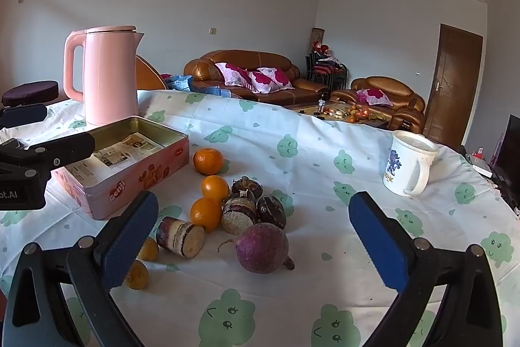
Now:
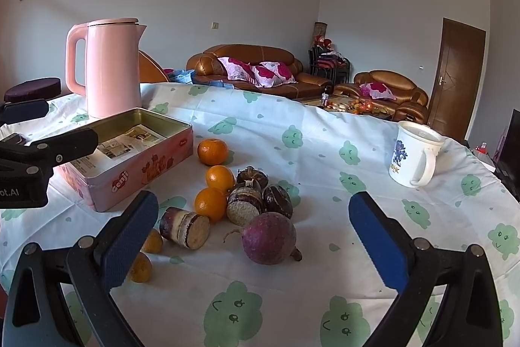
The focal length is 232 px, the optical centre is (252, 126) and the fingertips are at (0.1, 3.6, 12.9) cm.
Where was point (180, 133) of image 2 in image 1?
[176, 143]
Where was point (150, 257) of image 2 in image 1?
[146, 265]
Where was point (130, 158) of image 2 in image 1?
[127, 167]
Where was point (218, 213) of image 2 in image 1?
[213, 222]
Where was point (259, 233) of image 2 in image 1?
[252, 243]
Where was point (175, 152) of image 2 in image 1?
[171, 161]
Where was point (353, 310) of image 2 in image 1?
[344, 317]
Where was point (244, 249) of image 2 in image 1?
[238, 258]
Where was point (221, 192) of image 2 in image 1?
[216, 202]
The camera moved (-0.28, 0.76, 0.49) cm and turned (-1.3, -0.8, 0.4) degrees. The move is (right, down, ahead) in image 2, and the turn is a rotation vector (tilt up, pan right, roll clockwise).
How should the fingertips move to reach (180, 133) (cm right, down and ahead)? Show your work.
In image 1: (176, 143)
Lens distortion: small
With the camera's turn undone = (176, 143) rotated by (1.3, 0.8, -0.4) degrees = (180, 138)
Shift in y = 138 - 133 = 5 px, too small to triangulate
Depth ≈ 33.1 cm
Right of the camera ≈ -10.7 cm
Down from the camera ≈ 1.1 cm
From the fingertips = (right, down, depth) - fingertips = (-10.7, 1.1, 33.1) - (0.1, 3.6, 12.9) = (-10.8, -2.5, 20.2) cm
Between the fingers? no
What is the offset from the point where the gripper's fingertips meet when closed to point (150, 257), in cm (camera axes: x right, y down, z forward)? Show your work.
In image 1: (146, 265)
Lens distortion: too large to triangulate
Depth ≈ 17.6 cm
Right of the camera ≈ -9.6 cm
Down from the camera ≈ 12.3 cm
From the fingertips = (right, down, depth) - fingertips = (-9.6, 12.3, 17.6) - (0.1, 3.6, 12.9) = (-9.7, 8.7, 4.7) cm
Between the fingers? no
